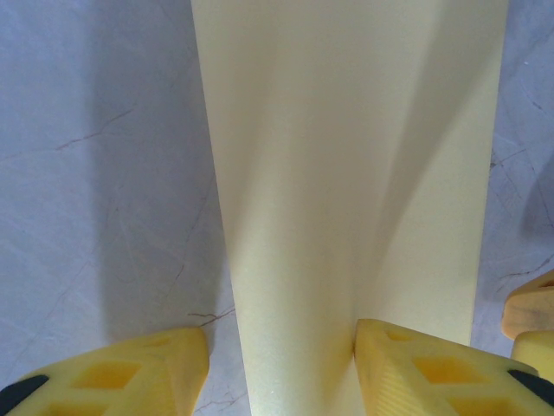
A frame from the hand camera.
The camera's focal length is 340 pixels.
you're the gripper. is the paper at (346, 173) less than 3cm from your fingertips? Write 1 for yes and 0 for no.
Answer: 0
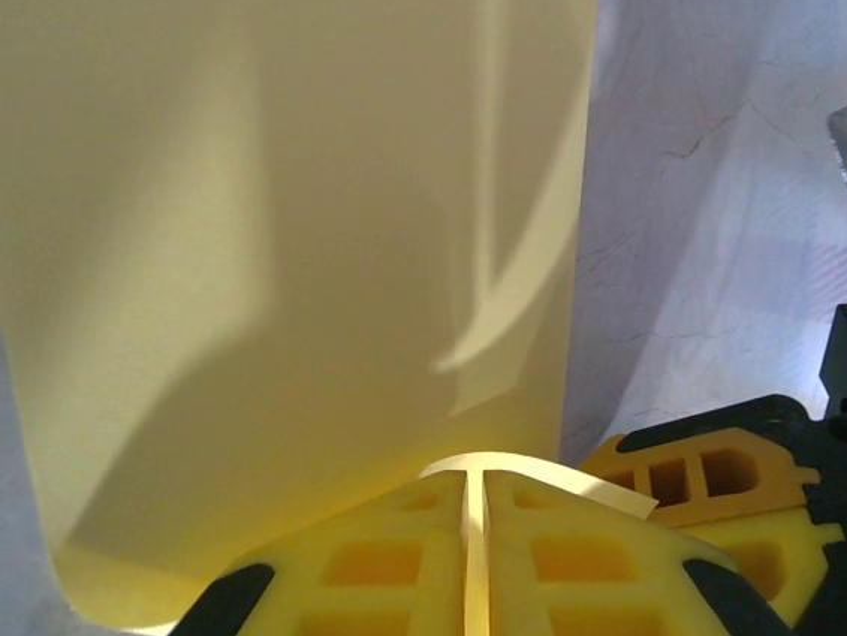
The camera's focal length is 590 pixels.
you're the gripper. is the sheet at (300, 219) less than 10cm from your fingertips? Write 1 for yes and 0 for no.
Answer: 1
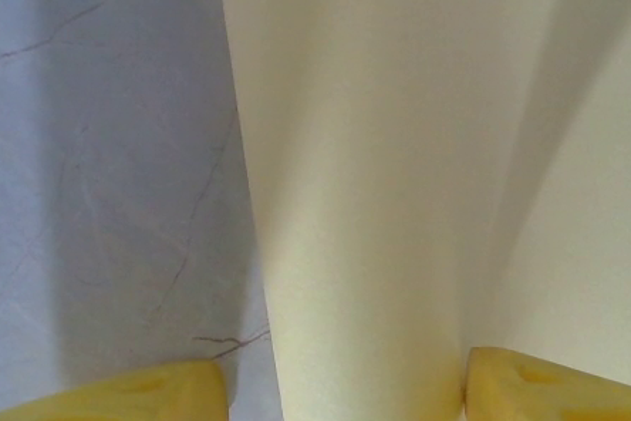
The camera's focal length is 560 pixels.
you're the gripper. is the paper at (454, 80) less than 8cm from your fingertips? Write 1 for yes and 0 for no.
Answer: 1
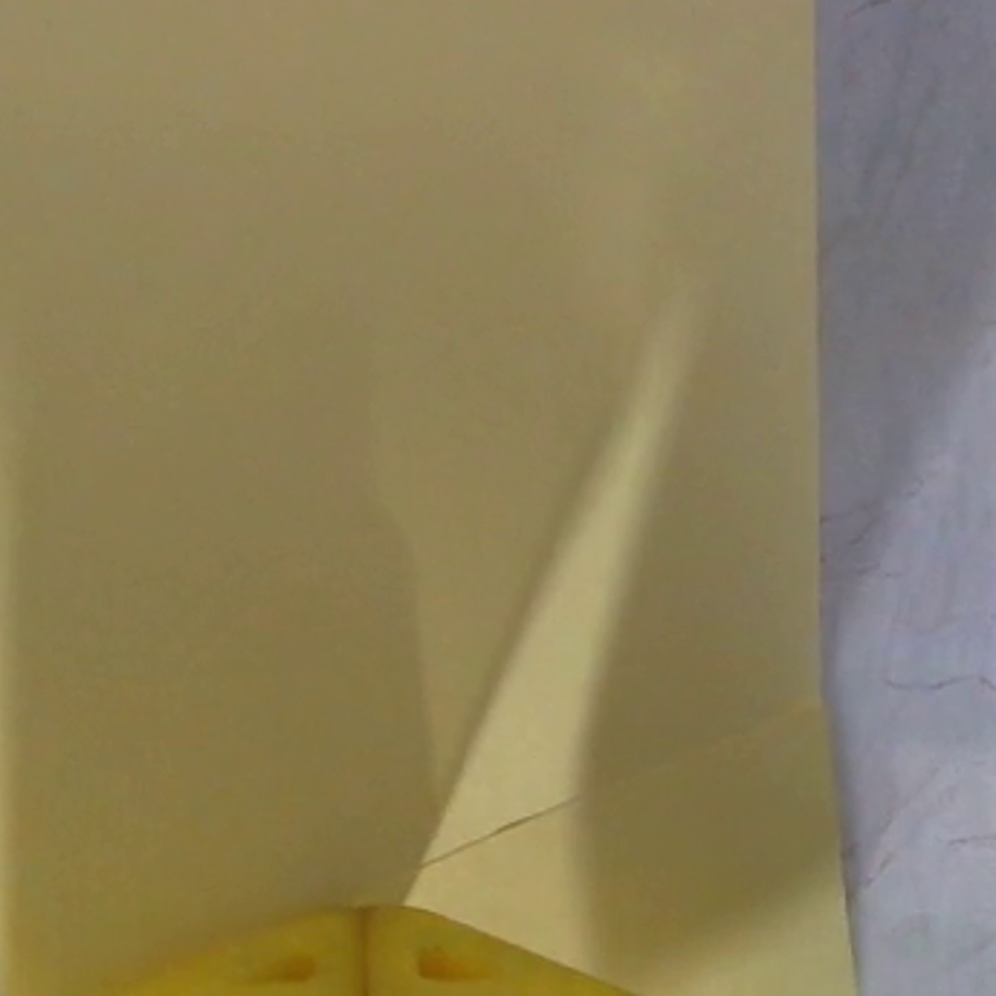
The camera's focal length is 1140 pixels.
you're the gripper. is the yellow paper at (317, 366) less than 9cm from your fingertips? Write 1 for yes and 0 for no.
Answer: 1
